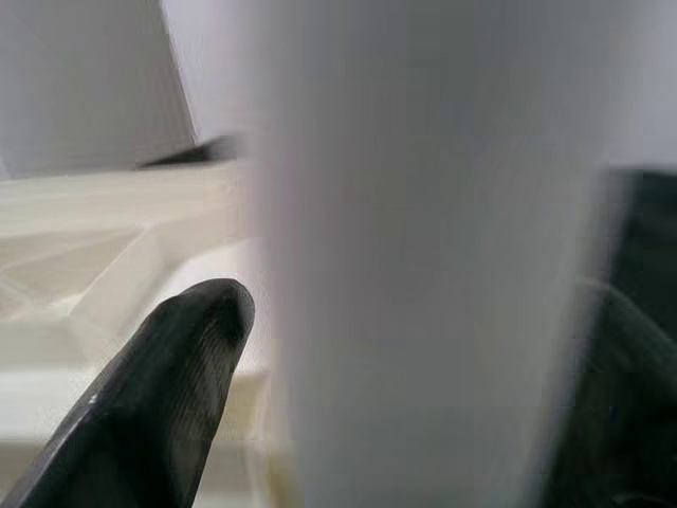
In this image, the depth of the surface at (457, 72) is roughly 3.8 cm.
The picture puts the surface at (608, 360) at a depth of 6.7 cm.
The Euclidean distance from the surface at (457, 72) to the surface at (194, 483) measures 6.7 cm.
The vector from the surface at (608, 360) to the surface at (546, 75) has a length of 5.1 cm.
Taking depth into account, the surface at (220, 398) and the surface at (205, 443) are 1.1 cm apart.
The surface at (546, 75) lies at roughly 3.8 cm from the camera.
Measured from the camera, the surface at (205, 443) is 6.9 cm away.
